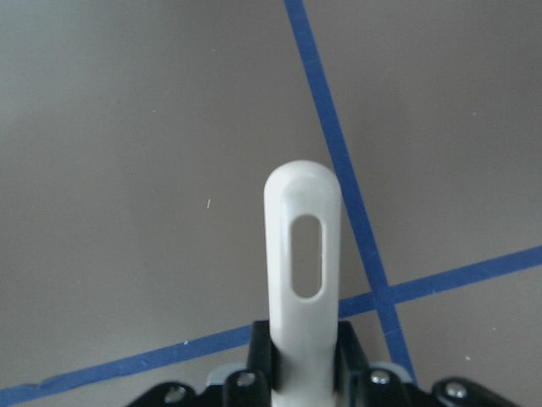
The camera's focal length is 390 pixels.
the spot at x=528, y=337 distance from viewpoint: 0.207 m.
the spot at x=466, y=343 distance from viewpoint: 0.209 m.
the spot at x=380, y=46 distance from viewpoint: 0.214 m.
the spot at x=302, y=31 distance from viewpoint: 0.216 m.
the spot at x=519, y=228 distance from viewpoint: 0.209 m.
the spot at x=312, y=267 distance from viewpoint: 0.209 m.
